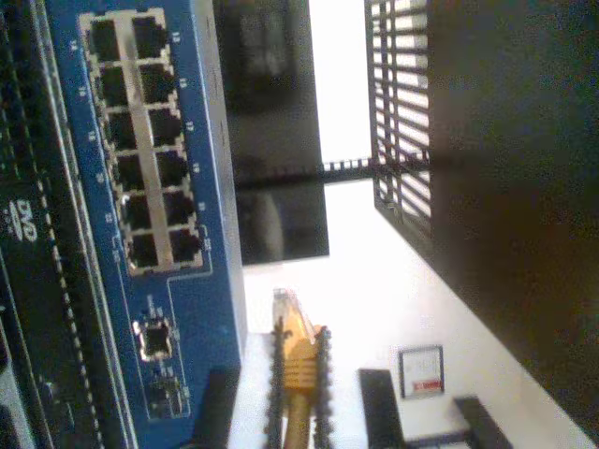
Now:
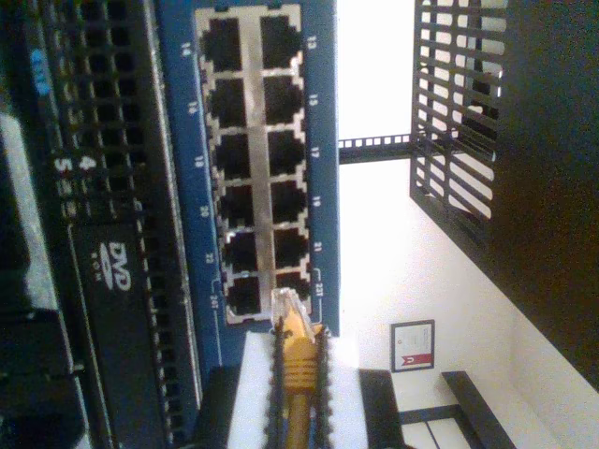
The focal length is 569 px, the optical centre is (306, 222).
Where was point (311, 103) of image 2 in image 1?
[181, 85]
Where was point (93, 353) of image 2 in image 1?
[11, 294]
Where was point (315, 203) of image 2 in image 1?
[195, 169]
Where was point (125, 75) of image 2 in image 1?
[22, 64]
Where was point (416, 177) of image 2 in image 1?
[379, 189]
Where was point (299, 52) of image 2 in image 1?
[167, 45]
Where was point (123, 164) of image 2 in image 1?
[23, 135]
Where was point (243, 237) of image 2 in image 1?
[136, 199]
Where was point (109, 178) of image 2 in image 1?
[13, 146]
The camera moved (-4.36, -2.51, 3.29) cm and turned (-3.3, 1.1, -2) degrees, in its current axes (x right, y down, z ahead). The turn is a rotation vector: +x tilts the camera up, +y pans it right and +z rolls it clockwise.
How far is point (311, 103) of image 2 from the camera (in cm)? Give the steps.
Same point in image 1: (181, 85)
Lens distortion: small
Without the rotation = (181, 85) rotated by (3.3, -1.1, 2) degrees = (173, 45)
Parallax in x = 173 - 311 = -138 px
Pixels from centre = 173 - 306 = -133 px
Depth = (focal length * move right - pixels from centre * move ahead) / parallax = (569 * (-4.36) - (-133) * 3.29) / (-138) = (-2480.84 - (-437.57)) / (-138) = -2043.27 / (-138) = 14.8 cm
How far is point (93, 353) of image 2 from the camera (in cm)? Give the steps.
Same point in image 1: (11, 294)
Lens distortion: small
Without the rotation = (11, 294) rotated by (3.3, -1.1, 2) degrees = (-3, 251)
Parallax in y = 251 - 353 = -102 px
Pixels from centre = 251 - 222 = 29 px
Depth = (focal length * move down - pixels from centre * move ahead) / parallax = (569 * (-2.51) - 29 * 3.29) / (-102) = (-1428.19 - 95.41) / (-102) = -1523.6 / (-102) = 14.9 cm
